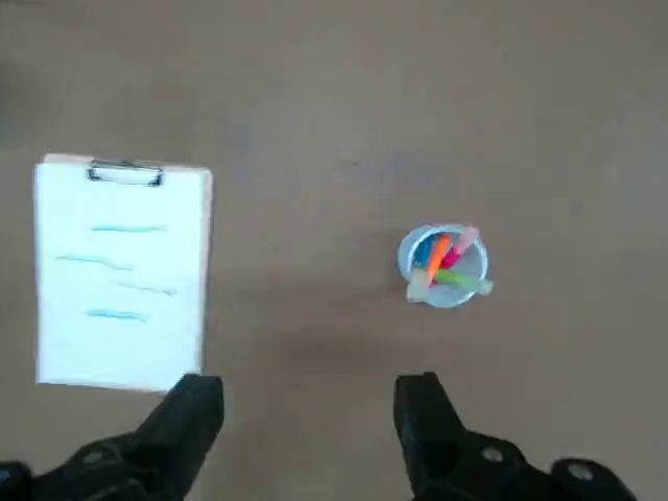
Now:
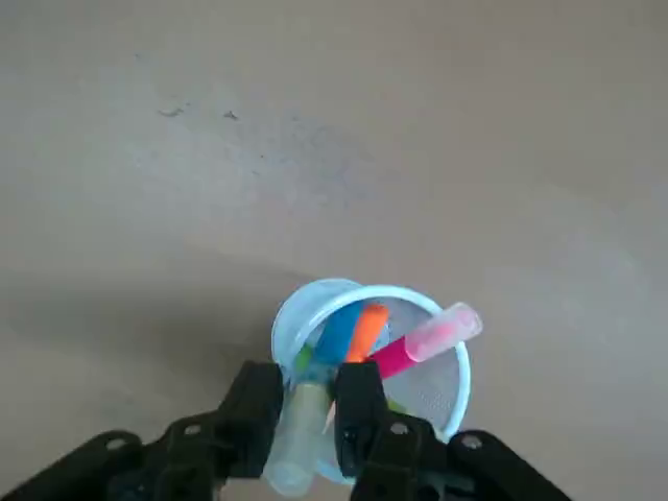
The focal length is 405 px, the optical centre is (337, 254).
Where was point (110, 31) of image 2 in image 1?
[296, 145]
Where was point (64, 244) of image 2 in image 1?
[304, 241]
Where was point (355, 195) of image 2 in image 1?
[423, 182]
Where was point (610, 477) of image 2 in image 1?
[615, 298]
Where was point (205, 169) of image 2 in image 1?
[350, 192]
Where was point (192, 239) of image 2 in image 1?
[354, 225]
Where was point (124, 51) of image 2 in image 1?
[304, 152]
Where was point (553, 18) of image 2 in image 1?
[514, 43]
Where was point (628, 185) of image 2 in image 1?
[590, 123]
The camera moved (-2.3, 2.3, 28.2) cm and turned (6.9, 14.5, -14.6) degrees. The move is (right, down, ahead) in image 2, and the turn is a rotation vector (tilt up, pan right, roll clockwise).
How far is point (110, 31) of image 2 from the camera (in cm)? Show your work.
In image 1: (296, 145)
Lens distortion: small
Corrected for the turn = (296, 145) rotated by (-6.9, -14.5, 14.6) degrees = (215, 171)
Parallax in y = 171 − 31 = 140 px
Pixels from centre = 171 − 254 = -83 px
Depth = (focal length × move down − pixels from centre × move ahead) / parallax = (405 × 2.3 − (-83) × 28.2) / 140 = (931.5 − (-2340.6)) / 140 = 3272.1 / 140 = 23.4 cm
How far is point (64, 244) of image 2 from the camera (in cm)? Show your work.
In image 1: (304, 241)
Lens distortion: small
Corrected for the turn = (304, 241) rotated by (-6.9, -14.5, 14.6) degrees = (195, 268)
Parallax in x = 195 − 64 = 131 px
Pixels from centre = 195 − 337 = -142 px
Depth = (focal length × move right − pixels from centre × move ahead) / parallax = (405 × (-2.3) − (-142) × 28.2) / 131 = (-931.5 − (-4004.4)) / 131 = 3072.9 / 131 = 23.5 cm
